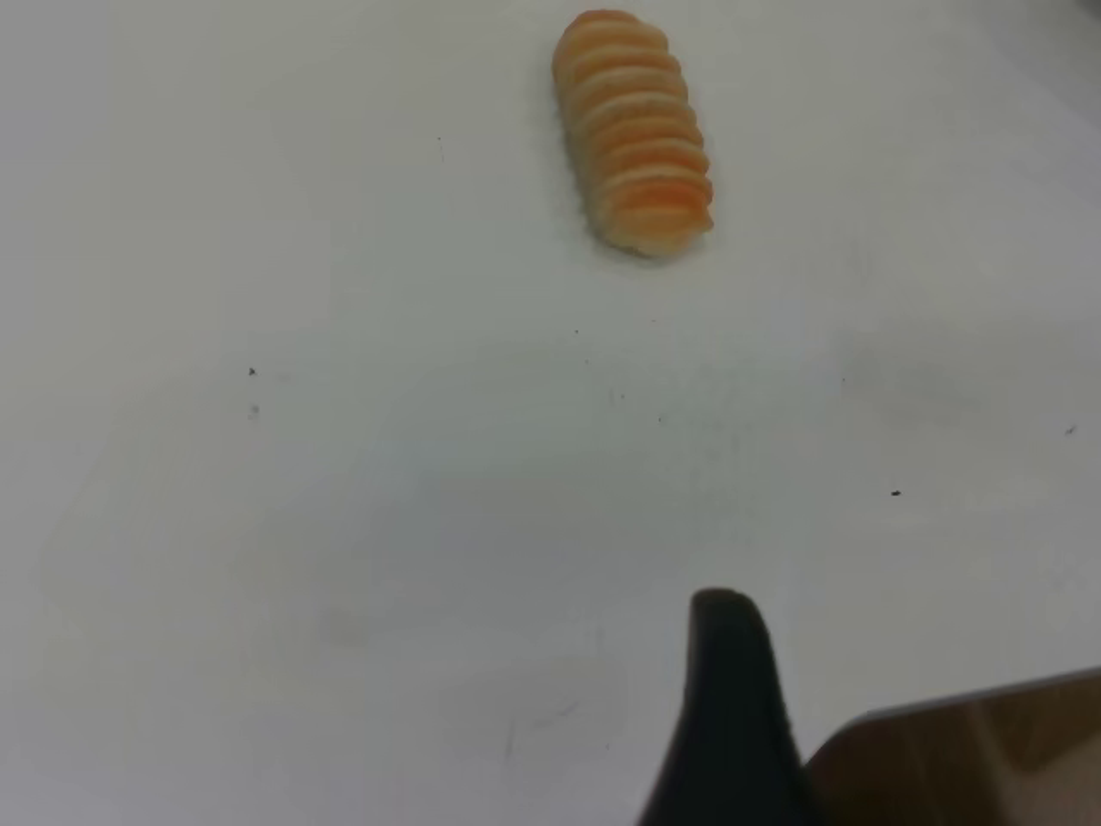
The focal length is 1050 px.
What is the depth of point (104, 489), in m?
0.47
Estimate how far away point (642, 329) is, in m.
0.51
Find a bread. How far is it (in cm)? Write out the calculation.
Location: (633, 133)
Opposite edges: (569, 152), (696, 114)
Size in pixels = √((696 - 569)² + (152 - 114)²) = 133 px
True size ≈ 6.7 cm
Distance from the camera = focal length × true size / size in pixels = 1050 × 6.7 / 133 = 52.9 cm
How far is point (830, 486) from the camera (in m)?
0.47
